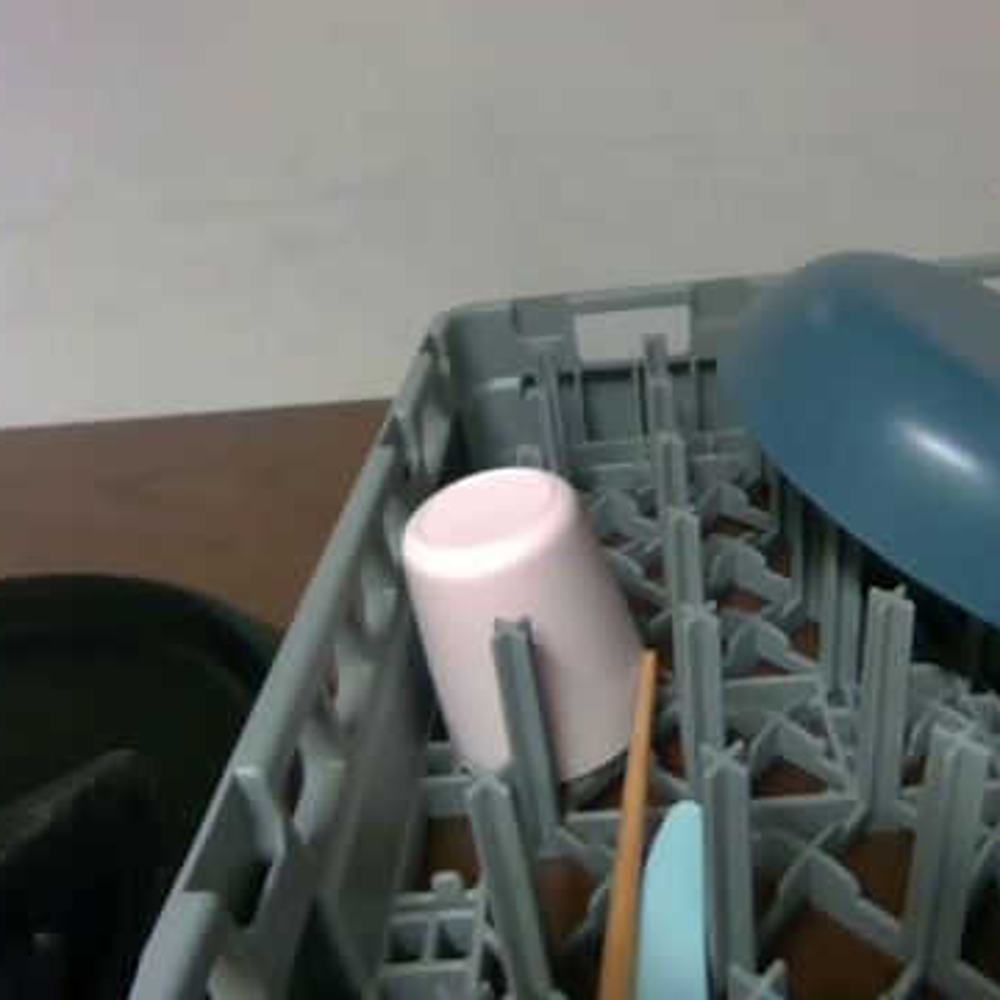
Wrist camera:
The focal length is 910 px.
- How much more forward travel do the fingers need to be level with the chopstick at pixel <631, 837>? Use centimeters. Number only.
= 11.5
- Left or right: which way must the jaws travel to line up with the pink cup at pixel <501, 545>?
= left
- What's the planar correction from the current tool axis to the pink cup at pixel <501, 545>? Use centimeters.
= left 3.5 and down 5.1
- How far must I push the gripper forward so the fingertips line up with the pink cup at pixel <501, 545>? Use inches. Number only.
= 6.3
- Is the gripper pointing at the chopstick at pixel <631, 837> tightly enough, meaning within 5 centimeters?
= No.
